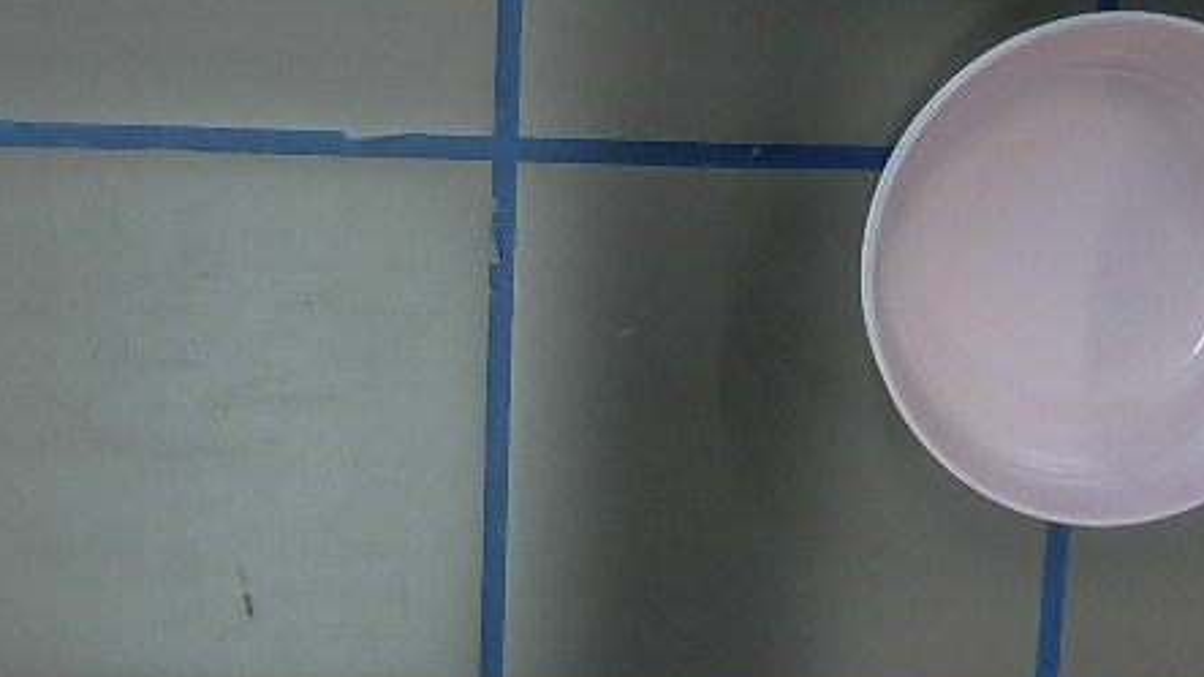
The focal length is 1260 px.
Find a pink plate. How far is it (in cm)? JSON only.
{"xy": [1112, 237], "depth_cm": 51.7}
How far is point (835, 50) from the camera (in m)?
0.508
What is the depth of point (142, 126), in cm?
50.3
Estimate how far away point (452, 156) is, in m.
0.509
